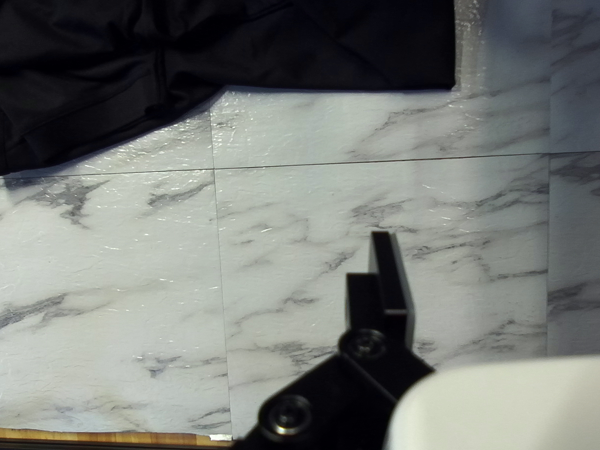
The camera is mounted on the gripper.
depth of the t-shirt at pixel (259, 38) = 46.8 cm
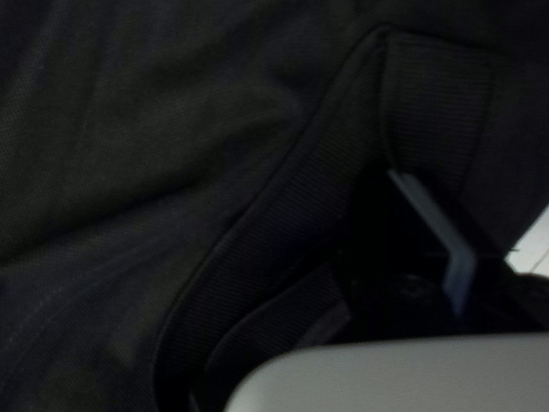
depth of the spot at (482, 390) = 7.7 cm
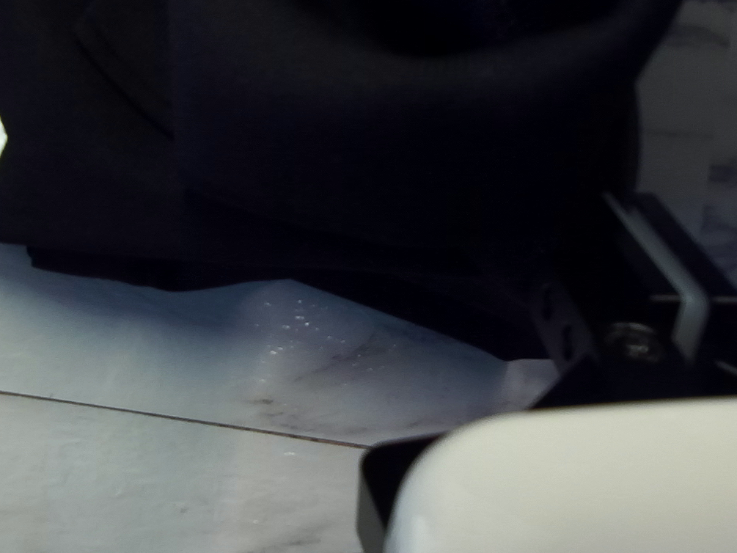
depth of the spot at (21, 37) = 20.0 cm
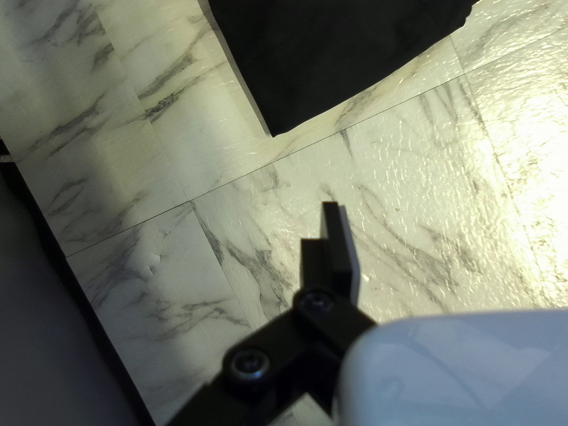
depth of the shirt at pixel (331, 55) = 40.4 cm
